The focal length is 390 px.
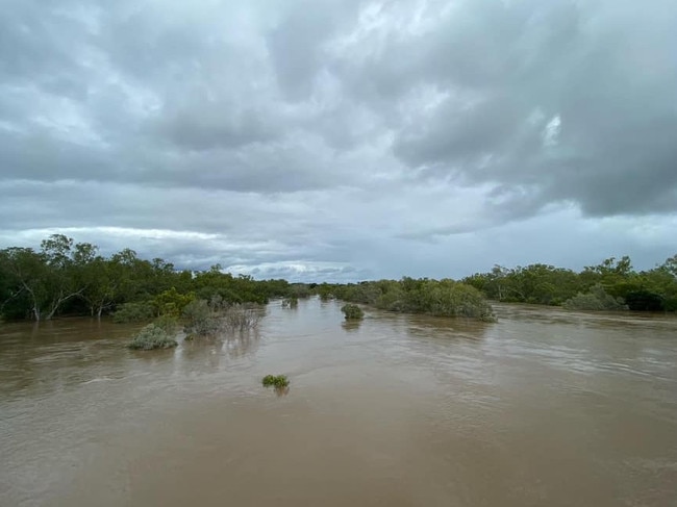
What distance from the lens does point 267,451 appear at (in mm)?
6582

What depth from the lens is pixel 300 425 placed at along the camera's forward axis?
776 cm

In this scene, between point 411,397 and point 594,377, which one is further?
point 594,377

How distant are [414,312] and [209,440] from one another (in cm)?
2905

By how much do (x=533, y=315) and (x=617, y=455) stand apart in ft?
94.4

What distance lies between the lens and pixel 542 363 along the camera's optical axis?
13.3 meters

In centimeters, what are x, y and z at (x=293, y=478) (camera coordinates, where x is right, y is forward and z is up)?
(-67, 569, -332)

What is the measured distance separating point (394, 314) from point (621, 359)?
20.1 m

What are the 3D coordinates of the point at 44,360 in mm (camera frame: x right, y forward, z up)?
(-11011, 14414, -4015)

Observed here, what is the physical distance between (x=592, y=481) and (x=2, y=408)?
12.0m

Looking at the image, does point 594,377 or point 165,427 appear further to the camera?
point 594,377

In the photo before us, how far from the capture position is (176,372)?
1240cm

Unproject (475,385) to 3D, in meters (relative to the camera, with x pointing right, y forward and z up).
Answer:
(3.73, 10.50, -3.61)

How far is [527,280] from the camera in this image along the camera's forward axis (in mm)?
56062

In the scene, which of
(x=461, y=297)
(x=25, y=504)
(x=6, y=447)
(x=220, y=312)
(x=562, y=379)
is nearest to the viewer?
(x=25, y=504)

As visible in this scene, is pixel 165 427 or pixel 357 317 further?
pixel 357 317

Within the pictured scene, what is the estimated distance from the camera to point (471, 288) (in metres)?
30.7

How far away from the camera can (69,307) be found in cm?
3191

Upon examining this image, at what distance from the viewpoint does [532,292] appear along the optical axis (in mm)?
54656

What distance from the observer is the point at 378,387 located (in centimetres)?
1041

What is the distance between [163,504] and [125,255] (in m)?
33.0

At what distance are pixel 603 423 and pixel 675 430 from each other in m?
1.21

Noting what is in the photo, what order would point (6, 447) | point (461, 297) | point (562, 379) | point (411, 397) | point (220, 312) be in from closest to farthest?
1. point (6, 447)
2. point (411, 397)
3. point (562, 379)
4. point (220, 312)
5. point (461, 297)
